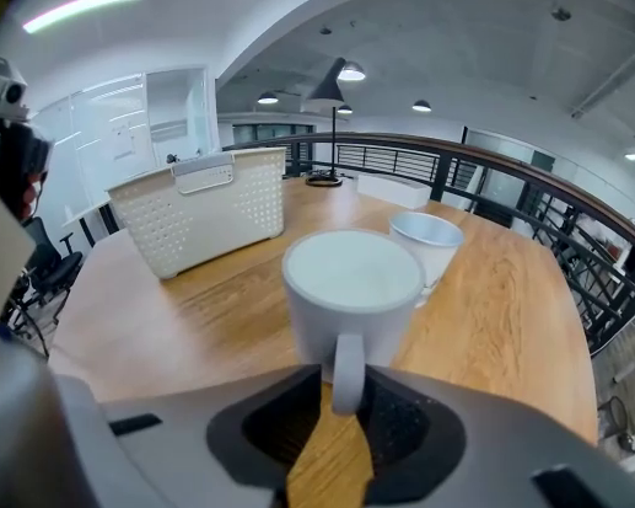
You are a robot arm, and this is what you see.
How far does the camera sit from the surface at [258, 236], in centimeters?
Around 30.4 centimeters.

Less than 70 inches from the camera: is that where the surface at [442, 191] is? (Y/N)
Y.

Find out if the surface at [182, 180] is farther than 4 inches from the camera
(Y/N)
Y.

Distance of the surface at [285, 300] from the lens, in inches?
Around 8.0 inches.

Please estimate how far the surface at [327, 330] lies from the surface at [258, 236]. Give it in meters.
Around 0.243 meters.

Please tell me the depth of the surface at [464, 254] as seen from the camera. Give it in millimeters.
Around 278 millimeters.

